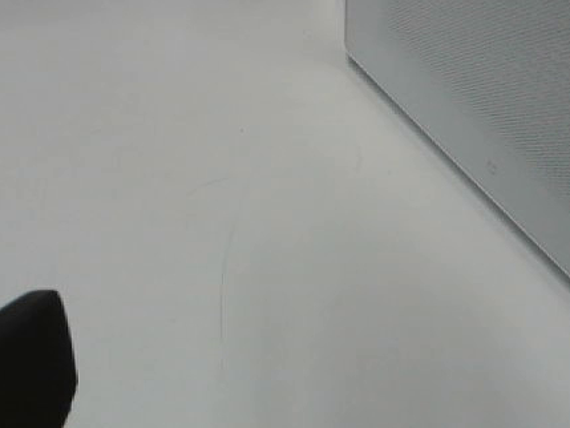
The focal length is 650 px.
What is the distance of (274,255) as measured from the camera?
1.418 ft

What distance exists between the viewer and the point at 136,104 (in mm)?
530

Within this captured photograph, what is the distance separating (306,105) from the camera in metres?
0.518

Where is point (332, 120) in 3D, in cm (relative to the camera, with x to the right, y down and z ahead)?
(3.7, -7.3, 50.5)

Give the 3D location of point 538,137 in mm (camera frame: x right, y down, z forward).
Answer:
(146, -44, 369)

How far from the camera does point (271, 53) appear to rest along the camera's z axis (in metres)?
0.559

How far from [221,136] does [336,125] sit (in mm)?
89

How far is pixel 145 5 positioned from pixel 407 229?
340 millimetres

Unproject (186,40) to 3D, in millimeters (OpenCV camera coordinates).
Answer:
(-86, -152, 576)

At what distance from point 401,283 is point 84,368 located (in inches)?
7.65

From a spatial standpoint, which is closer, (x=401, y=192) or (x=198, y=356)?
(x=198, y=356)

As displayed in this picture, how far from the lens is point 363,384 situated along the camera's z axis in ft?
1.230

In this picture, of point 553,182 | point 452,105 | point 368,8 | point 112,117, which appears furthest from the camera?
point 112,117

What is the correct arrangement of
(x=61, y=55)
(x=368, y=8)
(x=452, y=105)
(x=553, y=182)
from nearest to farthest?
(x=553, y=182) → (x=452, y=105) → (x=368, y=8) → (x=61, y=55)

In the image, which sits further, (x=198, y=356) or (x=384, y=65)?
(x=384, y=65)

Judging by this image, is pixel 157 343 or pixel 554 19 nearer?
pixel 554 19

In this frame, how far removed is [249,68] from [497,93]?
23.2 centimetres

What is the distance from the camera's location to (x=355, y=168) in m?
0.474

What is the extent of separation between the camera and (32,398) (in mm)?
112

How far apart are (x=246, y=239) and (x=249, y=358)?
0.084 m

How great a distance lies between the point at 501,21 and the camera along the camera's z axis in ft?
1.170

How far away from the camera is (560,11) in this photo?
315 millimetres

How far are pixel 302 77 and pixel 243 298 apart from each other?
210 mm
